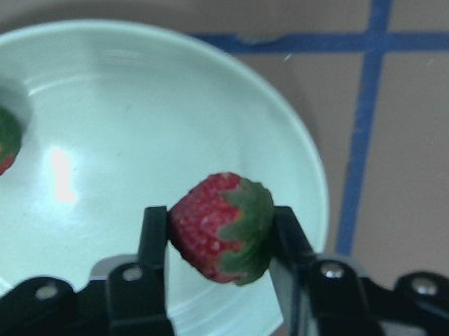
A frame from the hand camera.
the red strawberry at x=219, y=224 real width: 1.1 inches
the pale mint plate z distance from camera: 8.3 inches
